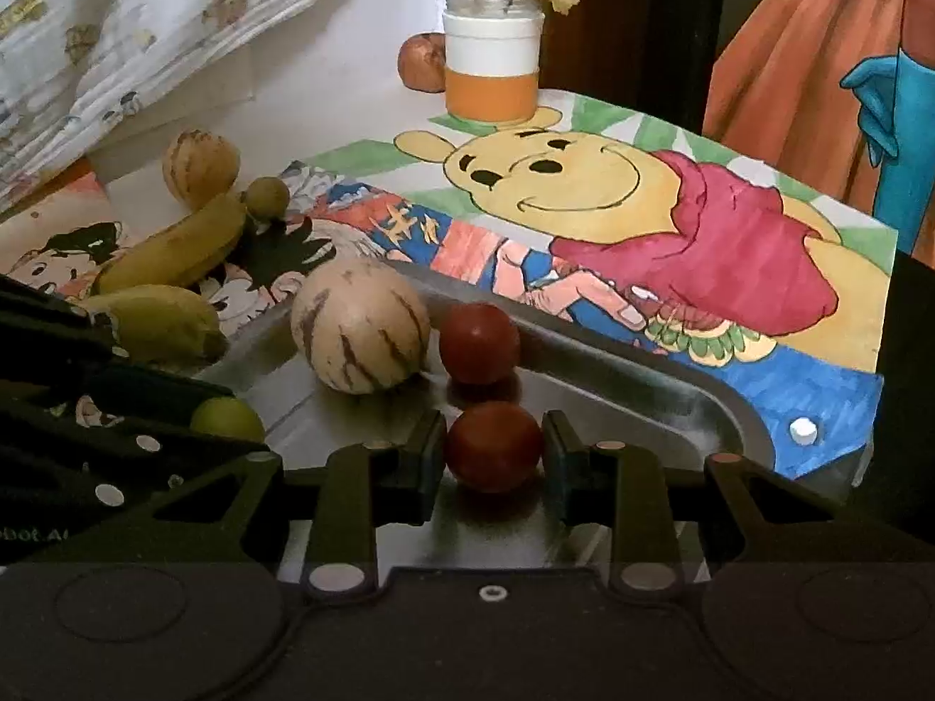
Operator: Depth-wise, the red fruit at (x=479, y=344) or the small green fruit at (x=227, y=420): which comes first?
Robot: the small green fruit
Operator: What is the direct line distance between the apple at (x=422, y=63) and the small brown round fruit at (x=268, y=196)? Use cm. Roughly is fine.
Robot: approx. 25 cm
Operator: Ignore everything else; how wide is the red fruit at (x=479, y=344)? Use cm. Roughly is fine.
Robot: approx. 3 cm
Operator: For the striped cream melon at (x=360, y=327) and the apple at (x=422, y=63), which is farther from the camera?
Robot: the apple
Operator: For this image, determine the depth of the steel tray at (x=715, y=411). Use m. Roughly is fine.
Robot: approx. 0.17 m
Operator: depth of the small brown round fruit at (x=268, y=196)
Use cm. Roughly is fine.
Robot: approx. 28 cm
